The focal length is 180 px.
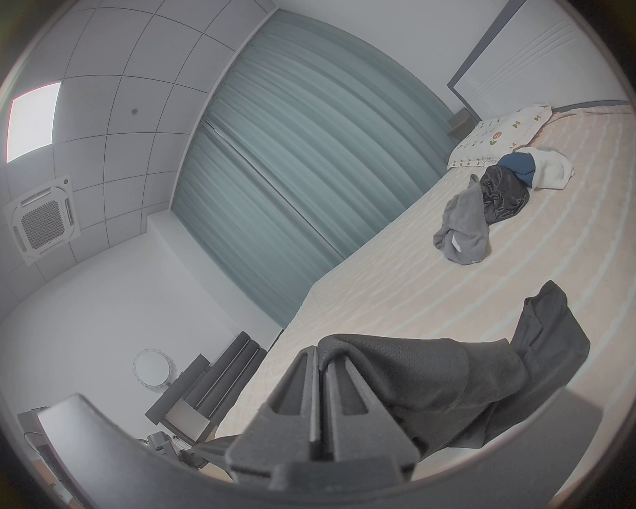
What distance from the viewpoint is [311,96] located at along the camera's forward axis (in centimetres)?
128.4

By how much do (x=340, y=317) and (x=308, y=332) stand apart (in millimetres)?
231

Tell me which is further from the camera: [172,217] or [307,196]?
[172,217]

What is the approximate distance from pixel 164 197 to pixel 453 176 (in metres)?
3.529

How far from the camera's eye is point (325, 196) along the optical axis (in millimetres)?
1625

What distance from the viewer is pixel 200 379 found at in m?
1.516

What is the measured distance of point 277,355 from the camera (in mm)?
882

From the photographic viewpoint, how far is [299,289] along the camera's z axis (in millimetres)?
2178

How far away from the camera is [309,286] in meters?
2.106

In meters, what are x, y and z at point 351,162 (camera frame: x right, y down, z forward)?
(0.296, -0.814, 1.436)

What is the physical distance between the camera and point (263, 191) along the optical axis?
1.802 metres

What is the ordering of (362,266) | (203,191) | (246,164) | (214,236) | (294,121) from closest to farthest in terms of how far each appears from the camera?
1. (362,266)
2. (294,121)
3. (246,164)
4. (203,191)
5. (214,236)

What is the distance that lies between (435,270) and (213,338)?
2.746 metres

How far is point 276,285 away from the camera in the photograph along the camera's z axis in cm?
228.1

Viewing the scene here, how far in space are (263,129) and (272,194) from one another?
696mm

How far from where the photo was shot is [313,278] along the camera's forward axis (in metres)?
2.044

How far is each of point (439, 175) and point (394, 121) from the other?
0.599 metres

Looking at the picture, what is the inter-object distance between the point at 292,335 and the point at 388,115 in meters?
1.817

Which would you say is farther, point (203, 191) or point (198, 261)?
point (198, 261)

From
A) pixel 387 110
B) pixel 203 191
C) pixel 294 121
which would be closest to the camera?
pixel 387 110

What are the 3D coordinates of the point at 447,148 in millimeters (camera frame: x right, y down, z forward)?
(1142, -939, 1194)

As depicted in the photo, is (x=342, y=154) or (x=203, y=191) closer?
(x=342, y=154)

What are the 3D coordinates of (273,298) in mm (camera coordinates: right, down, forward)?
(-631, 613, 2405)
